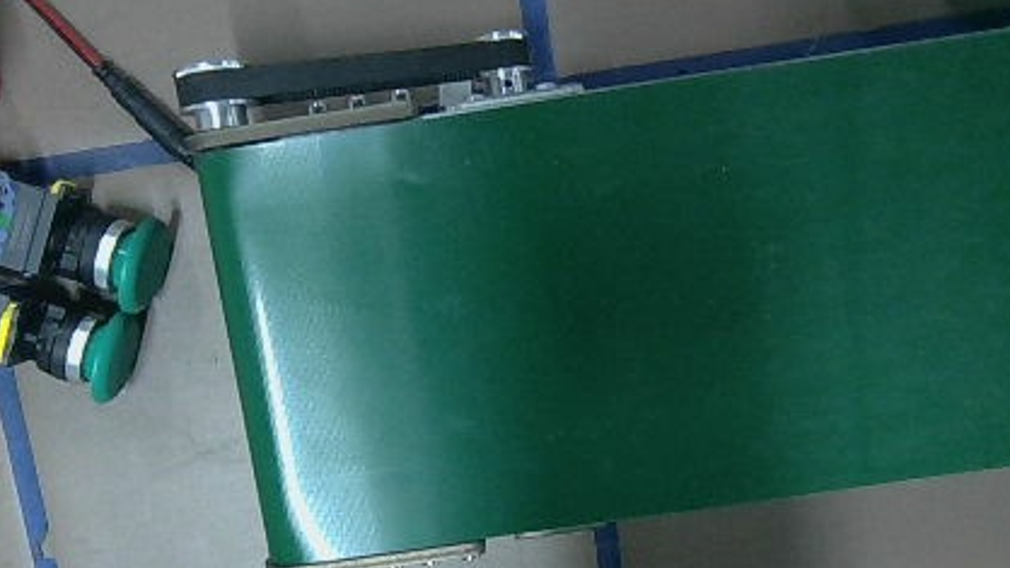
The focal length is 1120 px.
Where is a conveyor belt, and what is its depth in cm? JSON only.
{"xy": [728, 291], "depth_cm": 38.9}
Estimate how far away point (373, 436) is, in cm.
39.8
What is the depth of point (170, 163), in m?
0.45
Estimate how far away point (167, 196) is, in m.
0.46
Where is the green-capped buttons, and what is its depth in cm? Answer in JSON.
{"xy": [78, 346], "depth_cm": 43.5}
